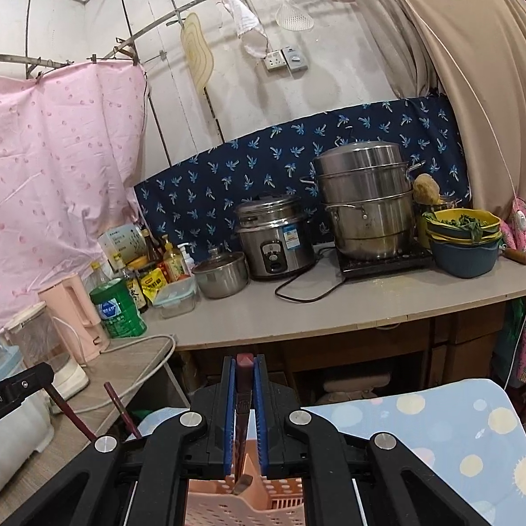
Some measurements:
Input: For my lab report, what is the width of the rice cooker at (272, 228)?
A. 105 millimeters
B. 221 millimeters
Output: B.
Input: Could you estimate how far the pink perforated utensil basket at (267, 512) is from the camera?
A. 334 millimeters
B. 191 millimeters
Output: B.
